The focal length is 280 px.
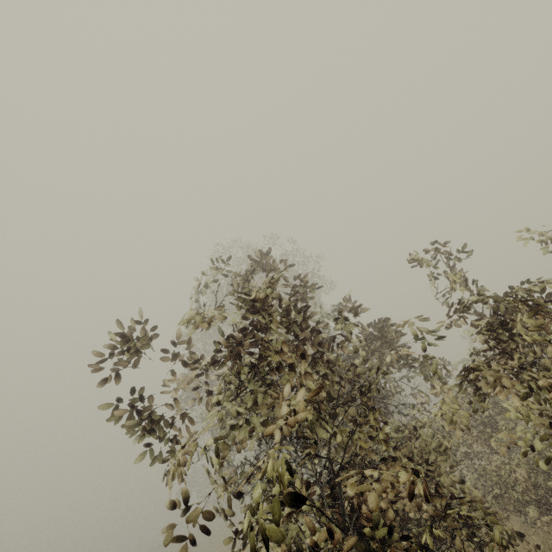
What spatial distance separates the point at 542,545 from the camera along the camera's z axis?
659 cm

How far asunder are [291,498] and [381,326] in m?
4.76

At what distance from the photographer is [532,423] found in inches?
131

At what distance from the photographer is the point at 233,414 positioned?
9.05ft

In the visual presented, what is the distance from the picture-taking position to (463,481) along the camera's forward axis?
4672mm

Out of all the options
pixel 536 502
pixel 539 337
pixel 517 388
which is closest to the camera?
pixel 539 337

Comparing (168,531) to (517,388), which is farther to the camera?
(517,388)

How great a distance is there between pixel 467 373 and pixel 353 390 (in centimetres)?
150

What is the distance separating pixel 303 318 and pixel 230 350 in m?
1.06

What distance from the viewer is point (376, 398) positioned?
5926mm

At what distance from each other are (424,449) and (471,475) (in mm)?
5132

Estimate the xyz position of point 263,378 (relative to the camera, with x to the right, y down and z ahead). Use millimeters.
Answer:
(-149, 1222, 3299)

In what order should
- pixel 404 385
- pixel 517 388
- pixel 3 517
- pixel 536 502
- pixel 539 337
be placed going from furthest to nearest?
1. pixel 3 517
2. pixel 404 385
3. pixel 536 502
4. pixel 517 388
5. pixel 539 337

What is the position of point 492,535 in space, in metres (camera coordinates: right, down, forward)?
(2.65, 3.17, 3.37)

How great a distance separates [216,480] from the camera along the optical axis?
16.3 feet

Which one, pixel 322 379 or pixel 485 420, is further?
pixel 485 420

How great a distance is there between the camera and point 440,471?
193 inches

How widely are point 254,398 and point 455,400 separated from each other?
295cm

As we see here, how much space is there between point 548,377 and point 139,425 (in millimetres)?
4935

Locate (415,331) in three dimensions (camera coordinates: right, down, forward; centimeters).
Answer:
(164, 66, 325)

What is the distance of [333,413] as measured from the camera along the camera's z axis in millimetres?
3906

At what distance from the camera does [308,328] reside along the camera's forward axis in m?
4.37

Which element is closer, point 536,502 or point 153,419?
point 153,419
